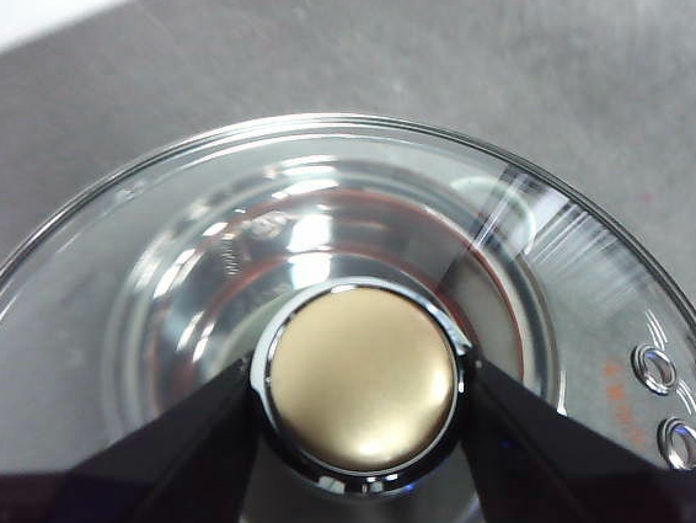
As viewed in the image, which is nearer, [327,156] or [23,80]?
[327,156]

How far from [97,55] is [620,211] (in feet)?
1.760

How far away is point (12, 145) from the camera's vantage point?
517 mm

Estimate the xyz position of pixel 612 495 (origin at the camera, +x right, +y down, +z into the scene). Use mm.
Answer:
(31, 27, 65)

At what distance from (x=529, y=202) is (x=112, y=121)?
1.501 feet

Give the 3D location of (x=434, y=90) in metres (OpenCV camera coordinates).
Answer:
(0.090, -0.178, 0.577)

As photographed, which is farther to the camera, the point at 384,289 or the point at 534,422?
the point at 384,289

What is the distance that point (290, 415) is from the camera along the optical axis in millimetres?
101

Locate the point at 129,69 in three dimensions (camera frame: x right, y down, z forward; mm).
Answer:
(-219, -193, 566)

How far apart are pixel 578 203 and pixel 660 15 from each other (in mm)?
613

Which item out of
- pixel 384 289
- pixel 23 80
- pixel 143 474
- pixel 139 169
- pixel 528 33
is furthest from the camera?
pixel 528 33

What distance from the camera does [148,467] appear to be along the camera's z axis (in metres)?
0.082

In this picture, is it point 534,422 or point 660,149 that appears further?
point 660,149

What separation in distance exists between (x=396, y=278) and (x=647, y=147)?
18.55 inches

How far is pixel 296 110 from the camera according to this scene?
552mm

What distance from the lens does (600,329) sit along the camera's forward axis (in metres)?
0.186

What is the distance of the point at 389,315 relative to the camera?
0.365 ft

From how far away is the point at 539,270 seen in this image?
0.629 ft

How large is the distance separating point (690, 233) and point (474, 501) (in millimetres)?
488

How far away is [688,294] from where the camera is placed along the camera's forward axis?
48.1 centimetres

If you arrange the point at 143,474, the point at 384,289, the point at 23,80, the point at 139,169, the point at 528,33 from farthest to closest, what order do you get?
the point at 528,33 > the point at 23,80 > the point at 139,169 > the point at 384,289 > the point at 143,474

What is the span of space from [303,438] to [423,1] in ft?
2.118

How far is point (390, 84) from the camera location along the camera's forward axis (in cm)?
57.6
